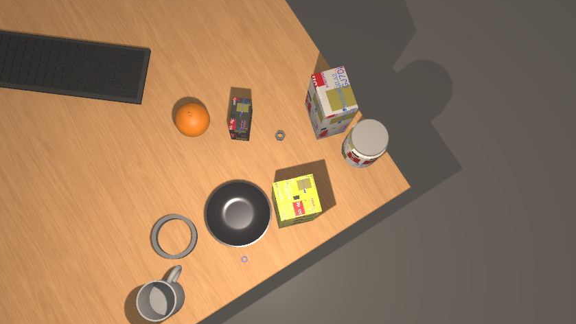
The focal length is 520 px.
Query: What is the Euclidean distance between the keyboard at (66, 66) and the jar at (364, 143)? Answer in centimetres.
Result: roughly 68.2 centimetres
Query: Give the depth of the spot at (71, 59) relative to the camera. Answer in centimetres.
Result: roughly 115.6 centimetres
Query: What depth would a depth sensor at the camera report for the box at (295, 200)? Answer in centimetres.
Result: roughly 93.2 centimetres
